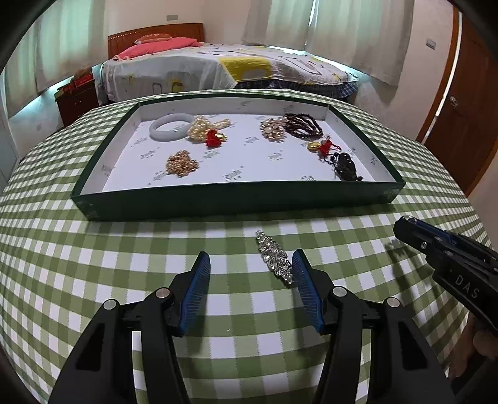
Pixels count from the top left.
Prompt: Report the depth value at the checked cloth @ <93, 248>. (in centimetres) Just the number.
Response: 11.6

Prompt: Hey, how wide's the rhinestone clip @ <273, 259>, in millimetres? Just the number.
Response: 15

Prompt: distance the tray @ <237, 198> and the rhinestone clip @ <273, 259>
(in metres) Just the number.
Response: 0.051

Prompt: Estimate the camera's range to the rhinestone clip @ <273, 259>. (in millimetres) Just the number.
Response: 129

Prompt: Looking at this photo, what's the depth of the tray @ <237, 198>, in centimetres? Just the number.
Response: 13.9

